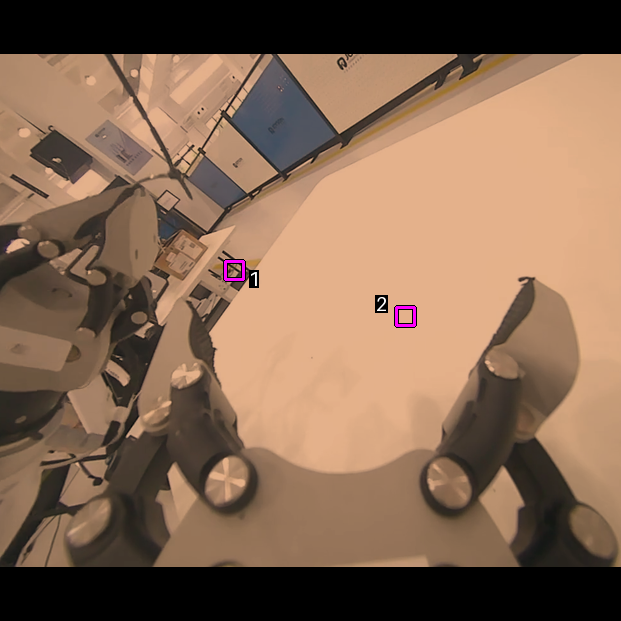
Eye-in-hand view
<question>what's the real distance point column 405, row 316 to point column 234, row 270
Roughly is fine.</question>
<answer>About 9 feet.</answer>
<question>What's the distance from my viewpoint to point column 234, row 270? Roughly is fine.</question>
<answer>About 9 feet.</answer>
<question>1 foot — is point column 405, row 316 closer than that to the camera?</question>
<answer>Yes.</answer>
